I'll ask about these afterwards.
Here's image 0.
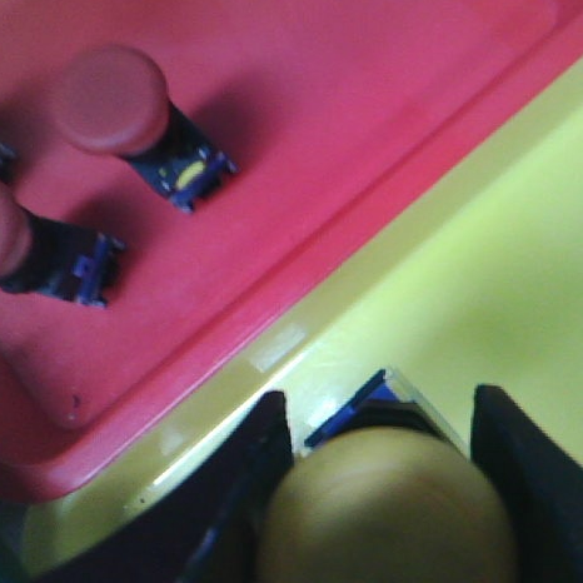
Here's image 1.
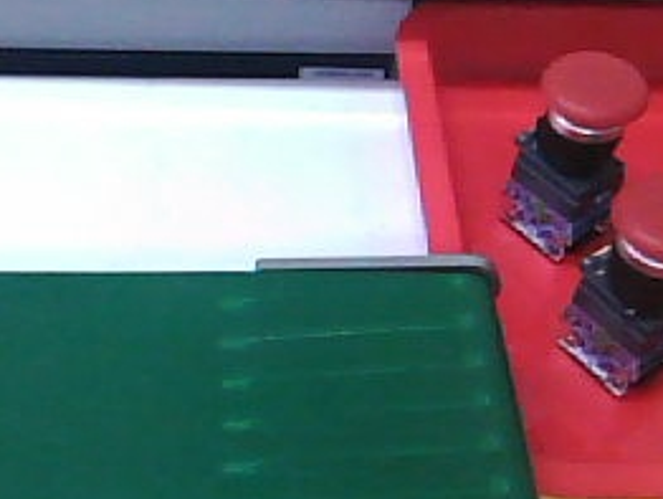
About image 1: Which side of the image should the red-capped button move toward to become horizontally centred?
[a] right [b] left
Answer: [b] left
